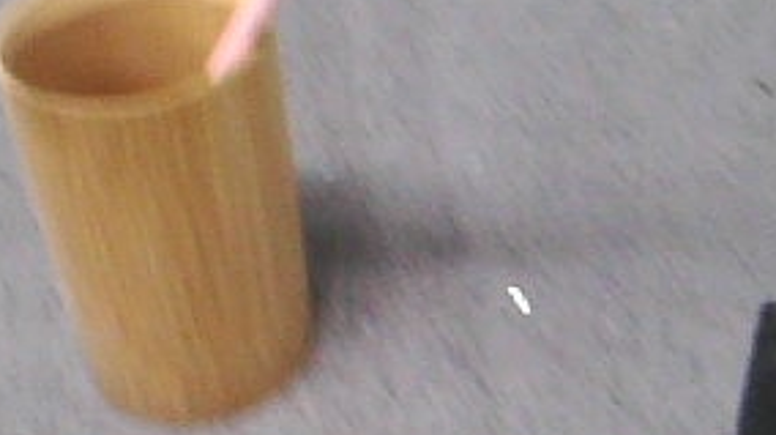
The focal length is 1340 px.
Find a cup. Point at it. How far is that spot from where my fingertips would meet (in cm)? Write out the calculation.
Where the fingertips would meet: pixel (348, 414), depth ~ 11.7 cm
Cup: pixel (162, 173), depth ~ 37.0 cm
Forward = object depth - fingertip depth = 37.0 - 11.7 = 25.3 cm
Right of the fingertips ~ -4.5 cm
Down from the fingertips ~ 0.4 cm
Straight-line distance = sqrt(forward**2 + right**2 + down**2) = sqrt(25.3**2 + (-4.5)**2 + 0.4**2) = 25.7 cm
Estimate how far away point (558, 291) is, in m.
0.467
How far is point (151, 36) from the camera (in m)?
0.426
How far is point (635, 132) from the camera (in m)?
0.532
